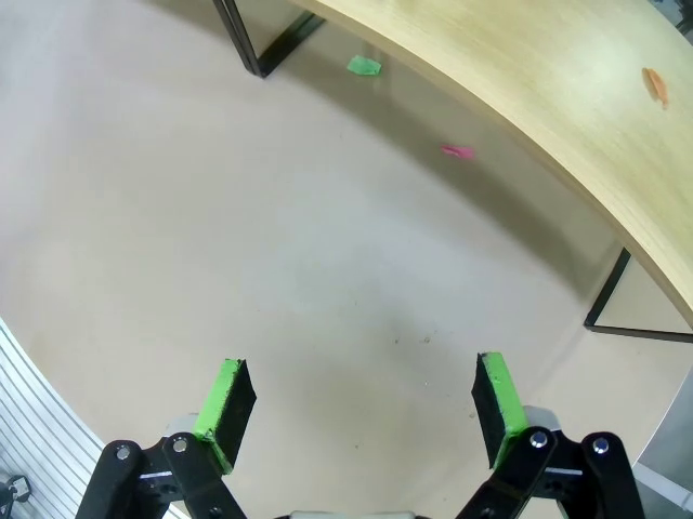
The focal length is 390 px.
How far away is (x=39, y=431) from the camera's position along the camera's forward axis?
32.2cm

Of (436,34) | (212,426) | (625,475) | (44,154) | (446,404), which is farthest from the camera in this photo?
(44,154)

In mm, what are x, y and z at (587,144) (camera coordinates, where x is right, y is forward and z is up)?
(118, 159, 60)

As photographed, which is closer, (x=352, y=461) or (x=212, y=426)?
(x=212, y=426)

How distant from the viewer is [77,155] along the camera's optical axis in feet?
1.115

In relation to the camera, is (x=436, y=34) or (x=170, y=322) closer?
(x=436, y=34)

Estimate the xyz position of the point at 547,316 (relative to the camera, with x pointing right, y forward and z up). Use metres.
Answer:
(0.178, 0.314, -0.044)

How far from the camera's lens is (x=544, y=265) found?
0.317 meters

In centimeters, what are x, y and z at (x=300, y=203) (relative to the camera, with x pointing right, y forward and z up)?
(-3.9, 32.8, 5.4)

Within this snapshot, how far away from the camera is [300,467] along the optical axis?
12.36 inches

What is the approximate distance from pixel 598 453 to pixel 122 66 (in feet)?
1.618

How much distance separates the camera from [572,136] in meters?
0.160

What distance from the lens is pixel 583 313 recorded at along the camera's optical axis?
0.312 meters

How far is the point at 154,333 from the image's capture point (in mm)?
326

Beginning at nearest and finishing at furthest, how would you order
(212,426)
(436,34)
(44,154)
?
(212,426) < (436,34) < (44,154)

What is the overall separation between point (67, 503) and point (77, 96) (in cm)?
48.4

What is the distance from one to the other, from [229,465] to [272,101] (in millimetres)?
317

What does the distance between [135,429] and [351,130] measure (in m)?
0.351

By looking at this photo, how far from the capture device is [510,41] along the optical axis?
0.163 metres

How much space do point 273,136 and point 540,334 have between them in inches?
11.66

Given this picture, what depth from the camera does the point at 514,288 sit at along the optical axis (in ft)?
1.038

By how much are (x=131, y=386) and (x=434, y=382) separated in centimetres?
28.1
